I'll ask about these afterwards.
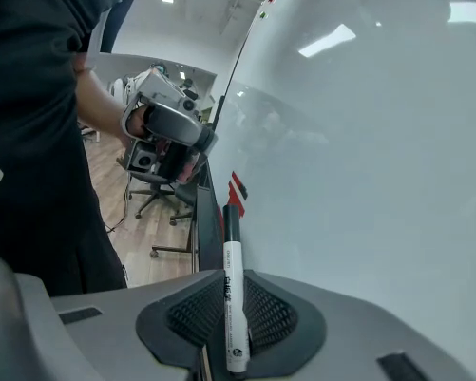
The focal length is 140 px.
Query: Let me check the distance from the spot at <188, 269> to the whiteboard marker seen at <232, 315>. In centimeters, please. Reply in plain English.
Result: The distance separating the spot at <188, 269> and the whiteboard marker seen at <232, 315> is roughly 106 centimetres.
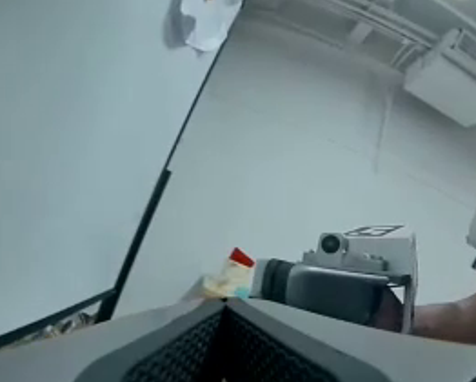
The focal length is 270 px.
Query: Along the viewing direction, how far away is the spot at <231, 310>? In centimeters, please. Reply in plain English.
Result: The camera sees the spot at <231, 310> at a depth of 10 centimetres.
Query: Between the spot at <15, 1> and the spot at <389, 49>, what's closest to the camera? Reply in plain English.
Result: Looking at the spot at <15, 1> and the spot at <389, 49>, what sits nearer the lens is the spot at <15, 1>.
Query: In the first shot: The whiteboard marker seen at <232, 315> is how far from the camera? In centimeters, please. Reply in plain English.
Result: From the lens, the whiteboard marker seen at <232, 315> is about 9 centimetres away.
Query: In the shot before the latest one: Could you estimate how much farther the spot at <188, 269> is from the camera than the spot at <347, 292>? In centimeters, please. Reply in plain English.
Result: The distance from the camera to the spot at <188, 269> exceeds that to the spot at <347, 292> by 90 centimetres.
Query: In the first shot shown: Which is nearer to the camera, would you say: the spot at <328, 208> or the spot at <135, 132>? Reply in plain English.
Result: Looking at the spot at <328, 208> and the spot at <135, 132>, what sits nearer the lens is the spot at <328, 208>.
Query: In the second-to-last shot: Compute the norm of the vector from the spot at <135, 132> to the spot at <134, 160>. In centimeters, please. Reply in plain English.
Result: The distance separating the spot at <135, 132> and the spot at <134, 160> is roughly 4 centimetres.
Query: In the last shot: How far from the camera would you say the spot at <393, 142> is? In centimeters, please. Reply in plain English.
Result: The distance between the lens and the spot at <393, 142> is 236 centimetres.
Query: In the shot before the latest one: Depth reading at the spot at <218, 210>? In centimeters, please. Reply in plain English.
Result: The spot at <218, 210> is at a depth of 34 centimetres.
